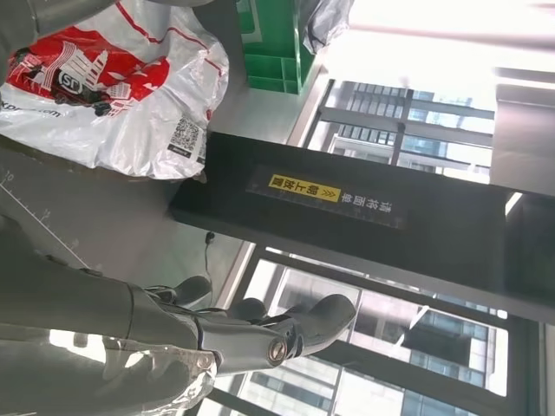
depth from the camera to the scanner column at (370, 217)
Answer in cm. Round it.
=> 45
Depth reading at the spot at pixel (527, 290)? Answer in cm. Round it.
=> 39
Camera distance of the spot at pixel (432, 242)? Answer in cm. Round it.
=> 43
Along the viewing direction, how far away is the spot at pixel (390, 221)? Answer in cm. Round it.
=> 44
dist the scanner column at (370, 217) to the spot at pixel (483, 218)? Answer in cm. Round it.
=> 12
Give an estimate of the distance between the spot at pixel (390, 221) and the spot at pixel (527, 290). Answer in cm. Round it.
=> 15
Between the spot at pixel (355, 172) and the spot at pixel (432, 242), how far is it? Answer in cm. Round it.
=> 13
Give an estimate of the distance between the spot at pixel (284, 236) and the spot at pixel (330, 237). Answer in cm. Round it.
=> 5
